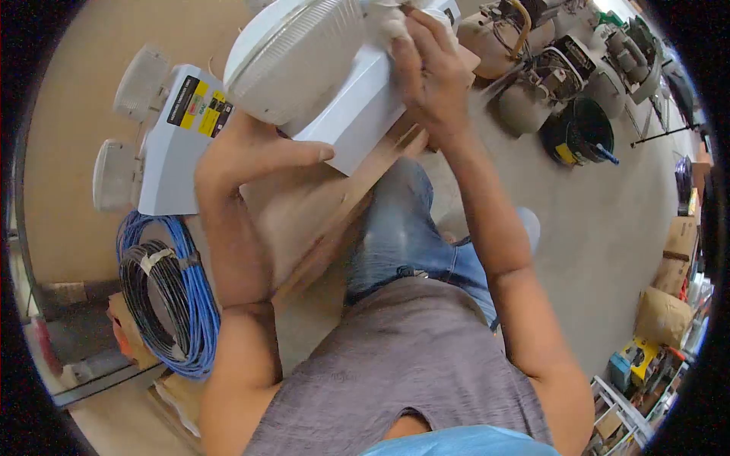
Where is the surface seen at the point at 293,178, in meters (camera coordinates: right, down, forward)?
(-0.116, -0.080, 0.367)

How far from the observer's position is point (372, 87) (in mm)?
206

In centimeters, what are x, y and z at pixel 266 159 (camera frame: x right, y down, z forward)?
(-8.8, -6.1, 19.1)

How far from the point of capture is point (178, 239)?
1.232 feet

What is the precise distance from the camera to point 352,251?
1.624 ft

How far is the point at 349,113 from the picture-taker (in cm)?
21.2

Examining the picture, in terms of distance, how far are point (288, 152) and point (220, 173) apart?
0.070 m

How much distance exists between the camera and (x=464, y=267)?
47.6 centimetres

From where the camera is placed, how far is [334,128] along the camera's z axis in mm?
213

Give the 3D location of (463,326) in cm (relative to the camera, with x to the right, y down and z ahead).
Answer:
(14.2, 14.3, 29.0)

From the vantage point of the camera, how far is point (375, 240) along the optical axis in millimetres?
499

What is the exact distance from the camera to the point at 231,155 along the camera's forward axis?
18.3 centimetres

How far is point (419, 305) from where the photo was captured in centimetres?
34.1
